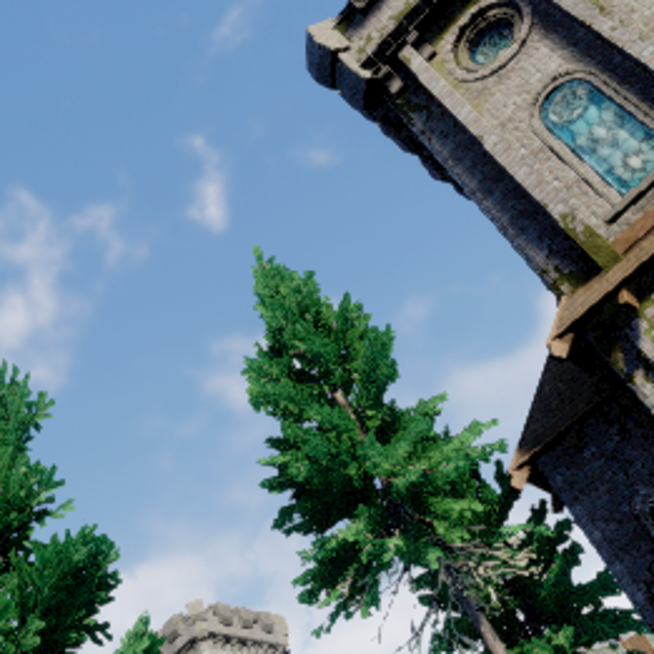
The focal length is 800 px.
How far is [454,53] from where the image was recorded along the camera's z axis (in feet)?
72.3

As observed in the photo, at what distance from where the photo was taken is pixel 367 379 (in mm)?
17760

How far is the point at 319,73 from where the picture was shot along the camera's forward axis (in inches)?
984

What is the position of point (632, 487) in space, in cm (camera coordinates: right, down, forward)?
(643, 339, 1747)

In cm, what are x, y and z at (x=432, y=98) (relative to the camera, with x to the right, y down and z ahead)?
(279, -621, 2198)

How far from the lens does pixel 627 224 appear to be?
53.8 feet

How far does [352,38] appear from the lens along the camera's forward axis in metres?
24.3

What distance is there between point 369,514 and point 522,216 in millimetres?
7627

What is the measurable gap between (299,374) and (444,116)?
811 centimetres

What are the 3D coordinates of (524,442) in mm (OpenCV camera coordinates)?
(4628, 2712, 19332)

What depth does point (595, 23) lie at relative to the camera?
18276 millimetres

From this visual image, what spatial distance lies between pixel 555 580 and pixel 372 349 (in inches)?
272

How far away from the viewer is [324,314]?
67.8 ft

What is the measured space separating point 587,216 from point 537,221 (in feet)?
4.21

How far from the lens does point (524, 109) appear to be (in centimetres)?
1937

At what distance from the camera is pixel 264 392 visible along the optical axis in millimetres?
17600

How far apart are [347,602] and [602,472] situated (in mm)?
6380
